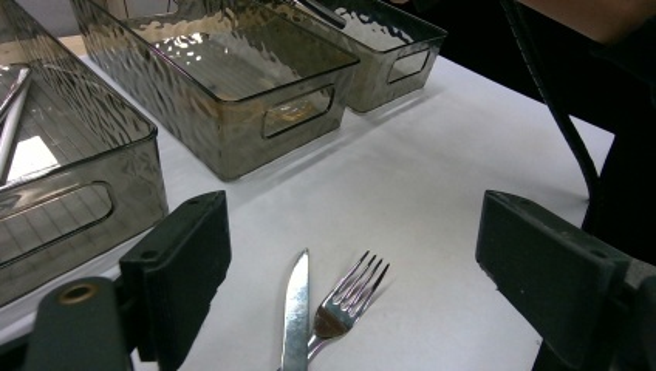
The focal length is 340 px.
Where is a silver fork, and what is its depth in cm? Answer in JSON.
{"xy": [342, 308], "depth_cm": 21.5}
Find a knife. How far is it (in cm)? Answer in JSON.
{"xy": [297, 297], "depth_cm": 21.4}
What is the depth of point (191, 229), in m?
0.075
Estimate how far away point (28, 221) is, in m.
0.212
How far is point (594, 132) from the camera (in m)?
0.480
